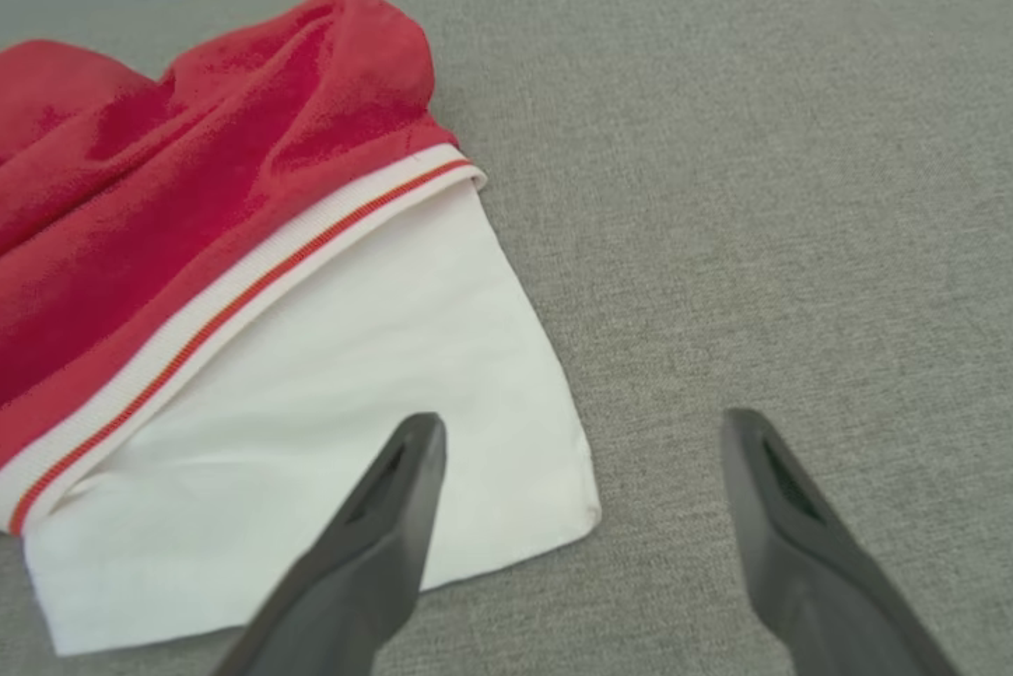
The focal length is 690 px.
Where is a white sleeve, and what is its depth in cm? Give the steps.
Pixel: (307, 435)
Edges: (30, 577), (551, 345)
Size in pixels = √((551 − 30)² + (577 − 345)²) = 570 px
Physical size ≈ 13.0 cm
Depth = focal length × physical size / size in pixels = 690 × 13.0 / 570 = 15.7 cm
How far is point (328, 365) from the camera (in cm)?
17.9
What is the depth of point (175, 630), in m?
0.149
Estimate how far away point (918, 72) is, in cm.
24.5
